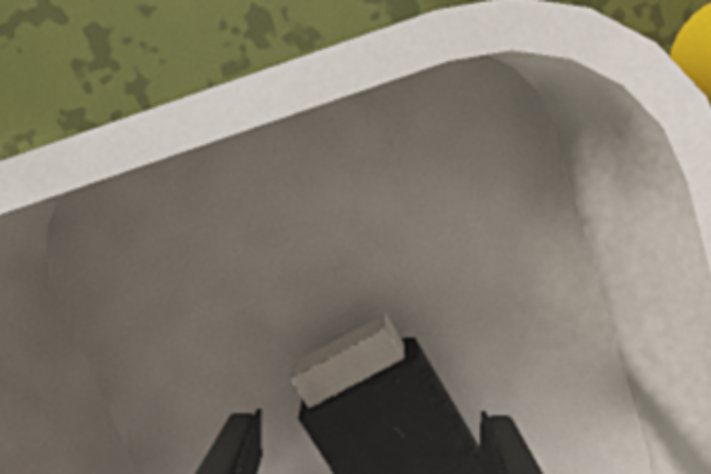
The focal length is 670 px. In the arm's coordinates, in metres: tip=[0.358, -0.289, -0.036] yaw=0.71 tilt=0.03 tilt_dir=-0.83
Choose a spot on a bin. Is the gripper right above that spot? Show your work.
Bin: at (247, 255)
Going straight down, the gripper lands at: (371, 407)
Offset right in the image ≈ -0.028 m
Offset up in the image ≈ 0.028 m
Image right, in the arm's axes = (cos(yaw), sin(yaw)) = (cos(0.71), sin(0.71)) = (0.758, 0.652)
Image up, in the arm's axes = (-sin(yaw), cos(yaw)) = (-0.652, 0.758)
Move = offset right × image right + offset up × image up = -0.028 × (0.758, 0.652) + 0.028 × (-0.652, 0.758) = (-0.039, 0.003) m
Target = tip + move = (0.358, -0.289) + (-0.039, 0.003) = (0.319, -0.286) m
Distance to move = √((-0.039)² + 0.003²) = 0.039 m
Lined up (within 0.02 m)? 0.039 ≥ 0.02, so no
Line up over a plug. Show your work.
Plug: at (390, 432)
Going straight down, the gripper lands at: (371, 407)
Offset right in the image ≈ 0.004 m
Offset up in the image ≈ -0.006 m
Image right, in the arm's axes = (cos(yaw), sin(yaw)) = (cos(0.71), sin(0.71)) = (0.758, 0.652)
Image up, in the arm's axes = (-sin(yaw), cos(yaw)) = (-0.652, 0.758)
Move = offset right × image right + offset up × image up = 0.004 × (0.758, 0.652) + (-0.006) × (-0.652, 0.758) = (0.007, -0.002) m
Target = tip + move = (0.358, -0.289) + (0.007, -0.002) = (0.365, -0.291) m
Distance to move = √(0.007² + (-0.002)²) = 0.007 m
Lined up before the move (within 0.02 m)? 0.007 < 0.02, so yes
